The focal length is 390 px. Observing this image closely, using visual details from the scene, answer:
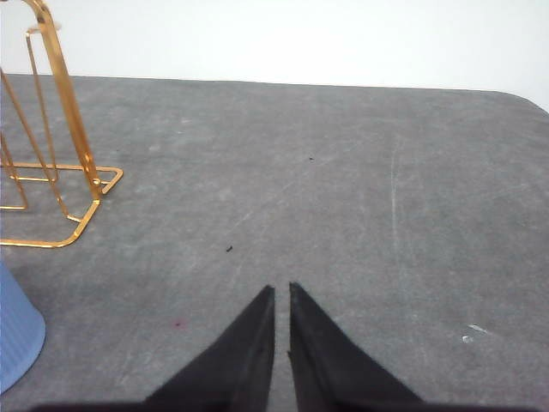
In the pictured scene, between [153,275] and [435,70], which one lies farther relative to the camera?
[435,70]

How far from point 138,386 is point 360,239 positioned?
198 mm

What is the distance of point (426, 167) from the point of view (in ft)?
1.438

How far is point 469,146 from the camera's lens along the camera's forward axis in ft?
1.612

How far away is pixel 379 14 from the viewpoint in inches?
24.21

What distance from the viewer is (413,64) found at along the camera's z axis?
65.5 centimetres

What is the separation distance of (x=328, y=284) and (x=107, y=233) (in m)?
0.187

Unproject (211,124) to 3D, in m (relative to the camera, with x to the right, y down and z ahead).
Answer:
(-0.095, -0.107, 0.521)

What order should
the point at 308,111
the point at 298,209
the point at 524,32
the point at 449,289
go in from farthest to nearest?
the point at 524,32, the point at 308,111, the point at 298,209, the point at 449,289

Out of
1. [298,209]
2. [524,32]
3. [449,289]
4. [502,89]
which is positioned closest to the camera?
[449,289]

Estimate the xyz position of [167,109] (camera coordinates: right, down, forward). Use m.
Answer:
(-0.165, -0.138, 0.561)

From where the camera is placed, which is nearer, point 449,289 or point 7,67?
point 449,289

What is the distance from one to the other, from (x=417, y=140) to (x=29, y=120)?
0.508 metres

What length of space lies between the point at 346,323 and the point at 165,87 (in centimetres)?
52.9

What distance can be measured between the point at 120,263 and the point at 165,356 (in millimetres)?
96

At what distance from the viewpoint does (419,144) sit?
48.9 centimetres

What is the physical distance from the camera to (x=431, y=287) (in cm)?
28.6

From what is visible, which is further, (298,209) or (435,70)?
(435,70)

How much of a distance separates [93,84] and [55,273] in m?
0.463

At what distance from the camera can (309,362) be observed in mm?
83

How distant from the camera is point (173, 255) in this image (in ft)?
0.999

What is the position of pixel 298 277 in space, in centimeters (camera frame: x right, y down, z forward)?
(1.2, 5.4, 28.9)

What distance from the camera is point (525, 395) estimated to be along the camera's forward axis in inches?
8.57
